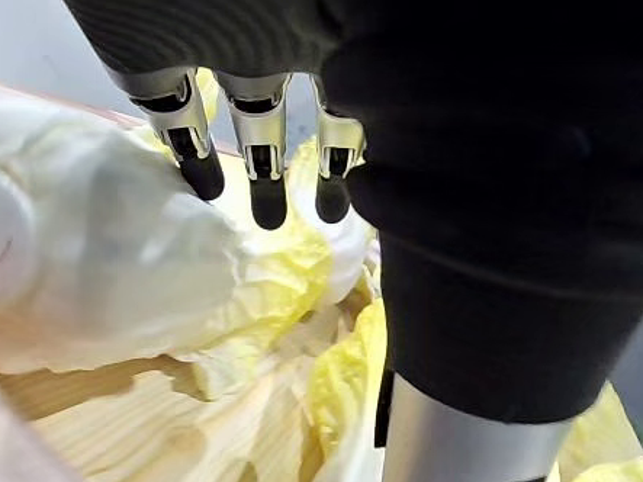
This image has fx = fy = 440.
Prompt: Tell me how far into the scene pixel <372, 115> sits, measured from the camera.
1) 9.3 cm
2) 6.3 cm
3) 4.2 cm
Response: 2

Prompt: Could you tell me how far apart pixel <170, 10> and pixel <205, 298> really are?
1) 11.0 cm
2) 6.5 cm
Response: 1

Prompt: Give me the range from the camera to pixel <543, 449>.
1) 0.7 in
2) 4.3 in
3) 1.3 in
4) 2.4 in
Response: 4

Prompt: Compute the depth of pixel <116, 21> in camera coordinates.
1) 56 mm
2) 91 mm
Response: 2

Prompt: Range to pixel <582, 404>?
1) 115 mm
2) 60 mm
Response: 2

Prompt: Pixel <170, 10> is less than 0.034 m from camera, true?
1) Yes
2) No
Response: 2

